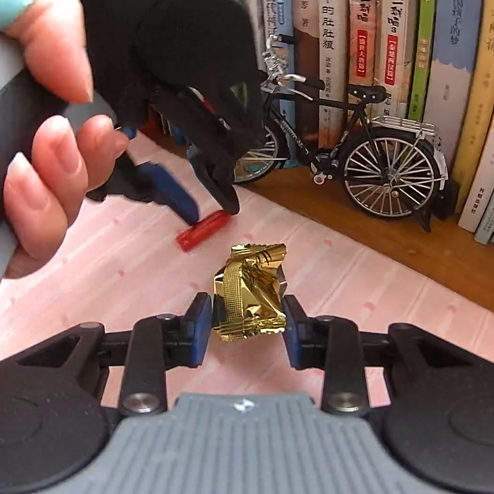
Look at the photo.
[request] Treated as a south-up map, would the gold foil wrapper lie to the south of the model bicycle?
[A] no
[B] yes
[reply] A
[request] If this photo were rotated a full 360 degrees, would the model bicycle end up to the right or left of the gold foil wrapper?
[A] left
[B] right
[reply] B
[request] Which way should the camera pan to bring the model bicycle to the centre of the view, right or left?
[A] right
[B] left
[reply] A
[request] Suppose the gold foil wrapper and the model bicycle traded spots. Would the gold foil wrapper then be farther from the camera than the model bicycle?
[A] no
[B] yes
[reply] B
